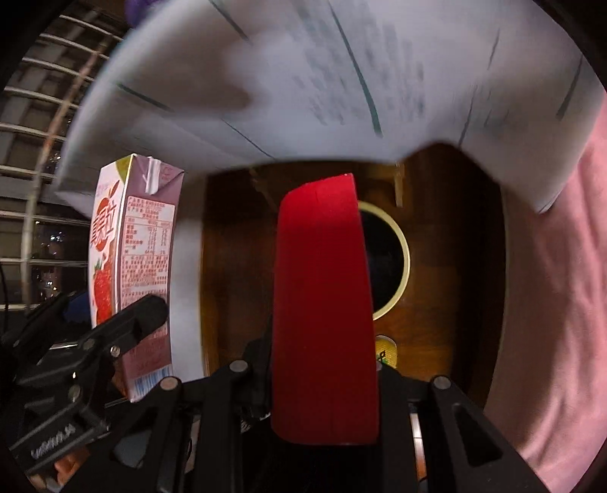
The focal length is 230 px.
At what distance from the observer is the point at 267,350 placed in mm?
91

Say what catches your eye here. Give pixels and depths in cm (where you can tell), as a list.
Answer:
- pale blue tablecloth (304, 95): 11.7 cm
- carton (133, 266): 9.6 cm
- pink bedspread (550, 266)
- red box (323, 303): 7.9 cm
- window grille (38, 152)

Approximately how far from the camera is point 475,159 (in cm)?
15.9

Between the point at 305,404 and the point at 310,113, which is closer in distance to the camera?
the point at 305,404

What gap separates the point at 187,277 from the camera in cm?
72.5

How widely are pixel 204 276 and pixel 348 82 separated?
815 mm

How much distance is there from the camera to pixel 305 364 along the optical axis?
0.237ft

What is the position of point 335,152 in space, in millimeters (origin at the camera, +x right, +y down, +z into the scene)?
(28, -97, 190)

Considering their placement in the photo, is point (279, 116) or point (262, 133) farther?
point (262, 133)

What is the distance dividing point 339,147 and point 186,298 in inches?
28.79

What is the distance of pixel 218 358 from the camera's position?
0.820 m

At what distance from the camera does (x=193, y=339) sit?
0.740 metres

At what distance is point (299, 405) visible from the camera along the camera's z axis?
0.215 feet

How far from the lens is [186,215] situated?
2.327 feet

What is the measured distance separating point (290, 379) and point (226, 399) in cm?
2.2

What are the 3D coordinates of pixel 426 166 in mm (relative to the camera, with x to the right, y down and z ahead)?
(353, -272, 561)

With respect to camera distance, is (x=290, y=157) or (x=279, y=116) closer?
(x=279, y=116)

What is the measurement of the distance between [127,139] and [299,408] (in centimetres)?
23.3
